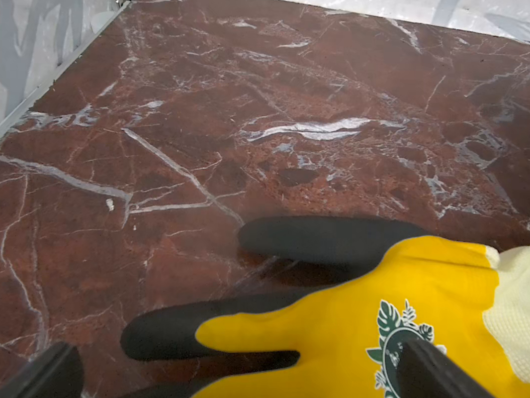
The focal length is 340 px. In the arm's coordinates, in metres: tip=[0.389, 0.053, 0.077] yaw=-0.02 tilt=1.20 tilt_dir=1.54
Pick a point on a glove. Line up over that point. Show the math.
Glove: pixel (520, 312)
Going straight down, the gripper lands at: (235, 385)
Offset right in the picture: about 0.133 m
Offset up in the picture: about 0.032 m
Picture right, in the arm's axes = (cos(yaw), sin(yaw)) = (cos(-0.02), sin(-0.02)) = (1.000, -0.020)
Picture up, in the arm's axes = (-sin(yaw), cos(yaw)) = (0.020, 1.000)
Move = offset right * picture right + offset up * picture up = 0.133 * (1.000, -0.020) + 0.032 * (0.020, 1.000) = (0.134, 0.029) m
New position = tip + move = (0.389, 0.053) + (0.134, 0.029) = (0.523, 0.082) m
Length of the move = sqrt(0.134^2 + 0.029^2) = 0.137 m
Lined up before moving (within 0.02 m)? 0.137 >= 0.02, so no
